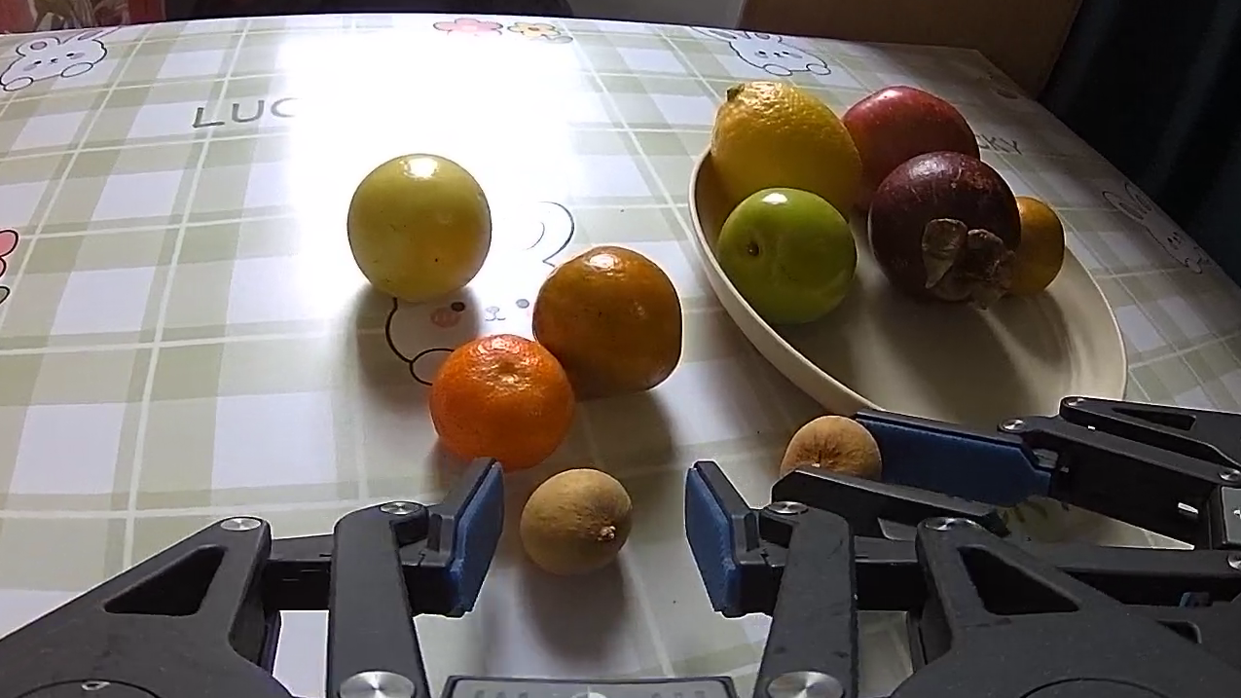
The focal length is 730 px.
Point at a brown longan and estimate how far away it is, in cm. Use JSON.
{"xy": [576, 520], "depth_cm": 15.7}
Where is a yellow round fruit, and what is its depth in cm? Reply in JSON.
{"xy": [418, 225], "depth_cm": 20.6}
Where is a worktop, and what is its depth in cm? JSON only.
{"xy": [118, 251], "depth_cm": 22.2}
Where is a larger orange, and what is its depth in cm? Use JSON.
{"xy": [607, 317], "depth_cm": 19.3}
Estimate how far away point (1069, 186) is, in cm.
40.7
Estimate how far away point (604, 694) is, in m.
0.061
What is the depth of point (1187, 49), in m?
0.440
